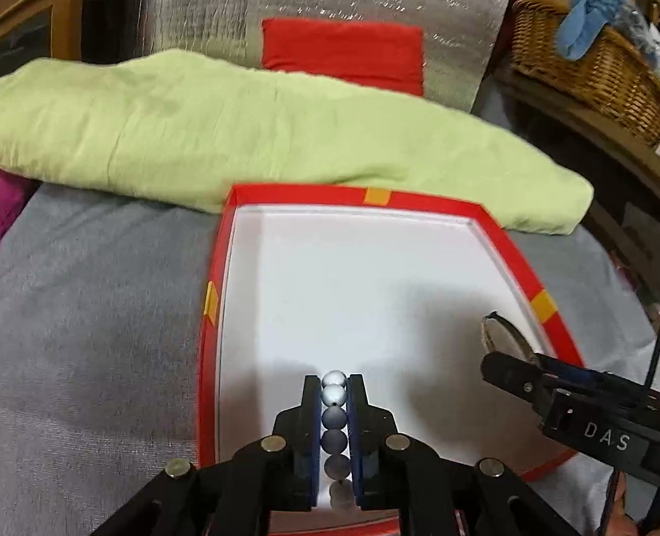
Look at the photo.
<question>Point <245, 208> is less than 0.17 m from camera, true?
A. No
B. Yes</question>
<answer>A. No</answer>
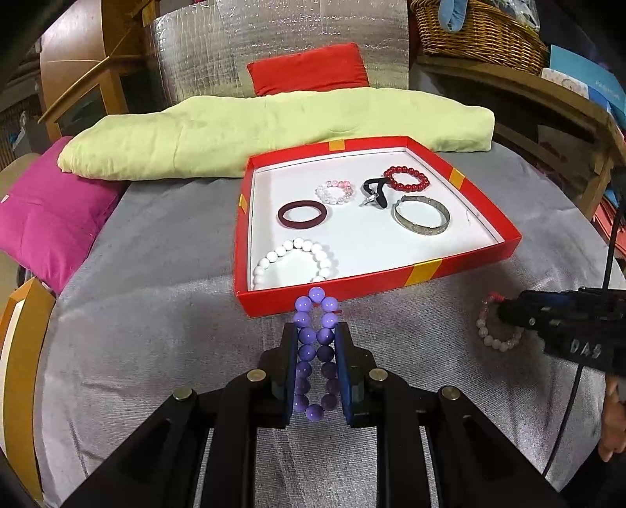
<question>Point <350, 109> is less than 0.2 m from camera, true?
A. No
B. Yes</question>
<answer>A. No</answer>
